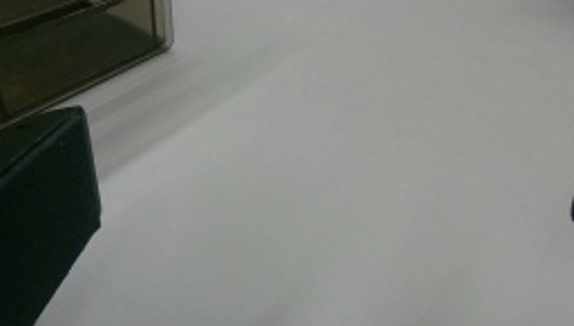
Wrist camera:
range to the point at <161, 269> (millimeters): 145
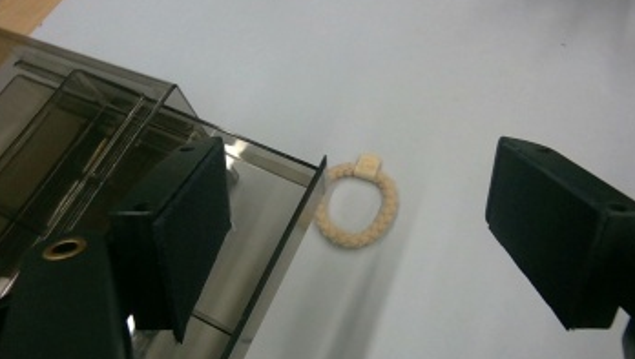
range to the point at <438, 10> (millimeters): 321
